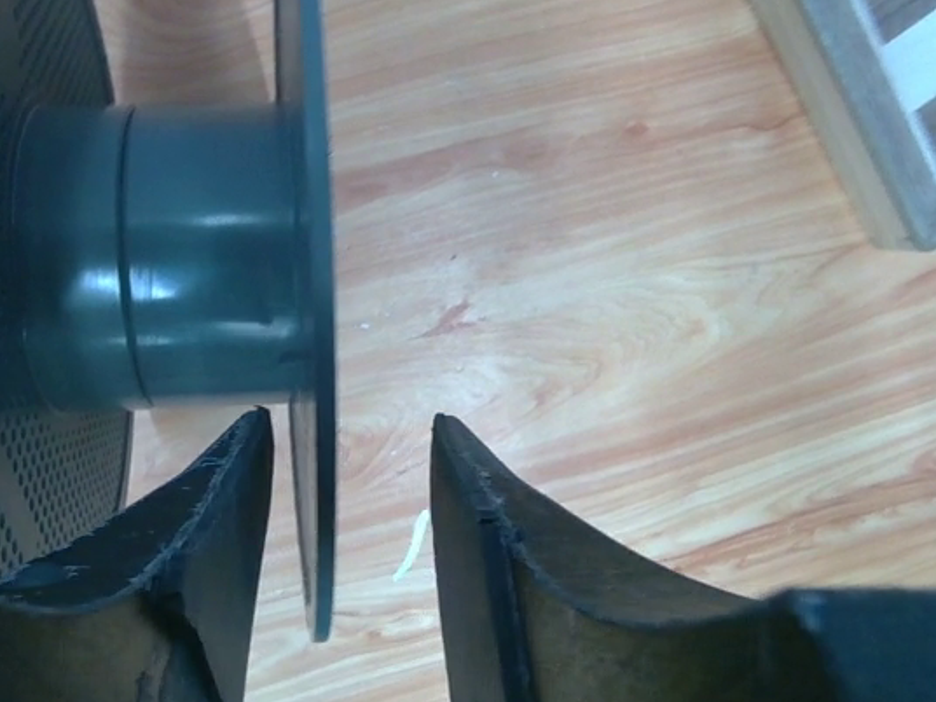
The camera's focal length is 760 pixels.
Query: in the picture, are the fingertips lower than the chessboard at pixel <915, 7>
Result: Yes.
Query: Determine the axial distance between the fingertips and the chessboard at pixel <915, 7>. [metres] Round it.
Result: Approx. 0.21 m.
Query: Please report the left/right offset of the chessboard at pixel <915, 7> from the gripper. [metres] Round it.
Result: Best guess: 0.22 m to the right.
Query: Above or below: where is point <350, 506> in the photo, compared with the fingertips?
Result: Point <350, 506> appears below the fingertips in the photo.
